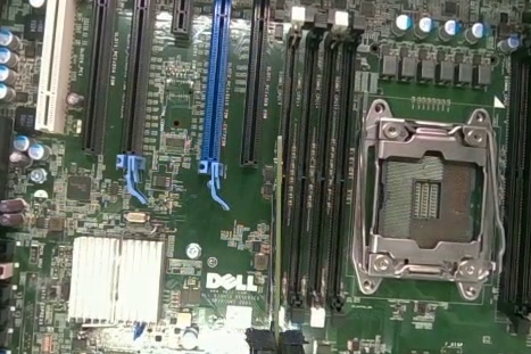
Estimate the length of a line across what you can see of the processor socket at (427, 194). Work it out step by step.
Actual size ≈ 8.3 cm
Edge pixels: (423, 279), (432, 122)
Apparent size = √((432 − 423)² + (279 − 122)²) = 157 px
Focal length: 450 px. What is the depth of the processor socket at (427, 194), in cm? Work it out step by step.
Distance = focal length × actual size / apparent size = 450 × 8.3 / 157 = 23.8 cm
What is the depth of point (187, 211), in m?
0.234
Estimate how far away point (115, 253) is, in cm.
22.5
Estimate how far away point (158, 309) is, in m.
0.225
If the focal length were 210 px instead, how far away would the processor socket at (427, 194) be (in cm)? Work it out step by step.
Distance = focal length × actual size / apparent size = 210 × 8.3 / 157 = 11.1 cm
